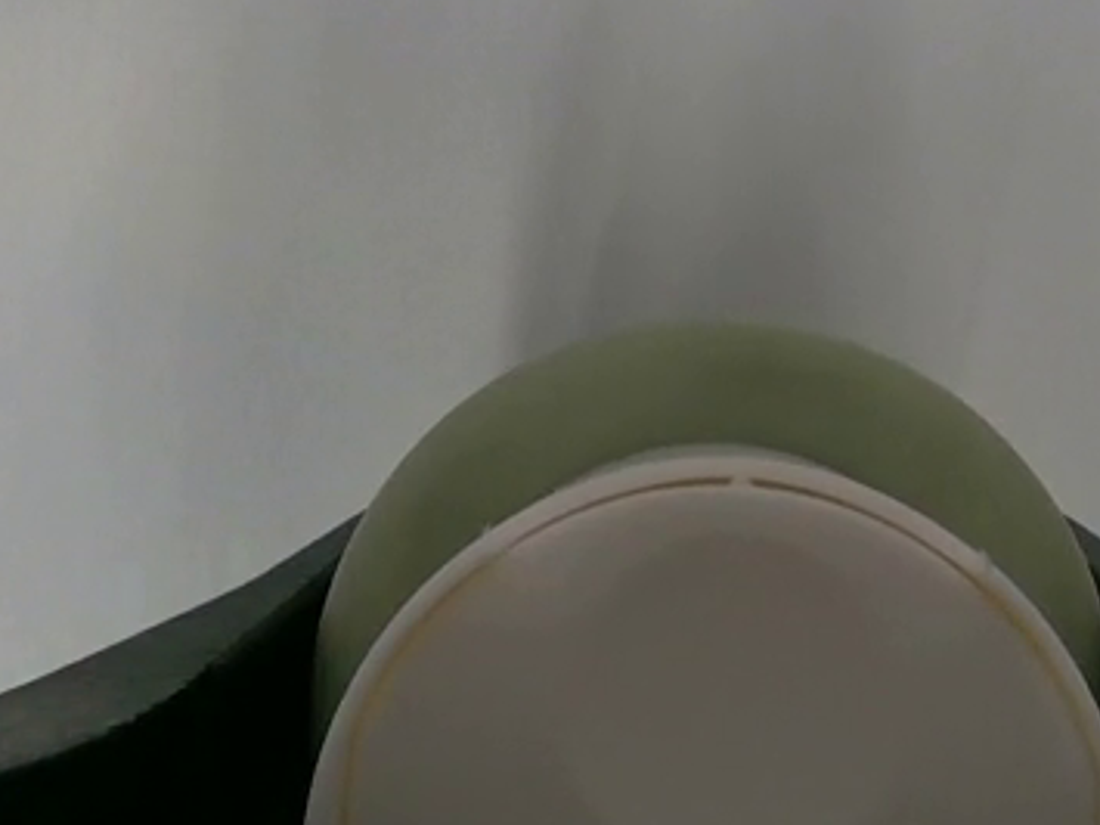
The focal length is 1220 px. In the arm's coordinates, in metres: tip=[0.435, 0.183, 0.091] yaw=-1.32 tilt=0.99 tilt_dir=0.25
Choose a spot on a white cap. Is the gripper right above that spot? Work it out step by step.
White cap: pixel (720, 792)
Where the gripper would land: (720, 509)
Offset right in the image ≈ 0.001 m
Offset up in the image ≈ -0.016 m
Image right, in the arm's axes = (cos(yaw), sin(yaw)) = (cos(-1.32), sin(-1.32)) = (0.248, -0.969)
Image up, in the arm's axes = (-sin(yaw), cos(yaw)) = (0.969, 0.248)
Move = offset right * image right + offset up * image up = 0.001 * (0.248, -0.969) + (-0.016) * (0.969, 0.248) = (-0.015, -0.005) m
New position = tip + move = (0.435, 0.183) + (-0.015, -0.005) = (0.420, 0.178) m
Distance to move = sqrt((-0.015)^2 + (-0.005)^2) = 0.016 m
Lined up (within 0.02 m)? 0.016 < 0.02, so yes
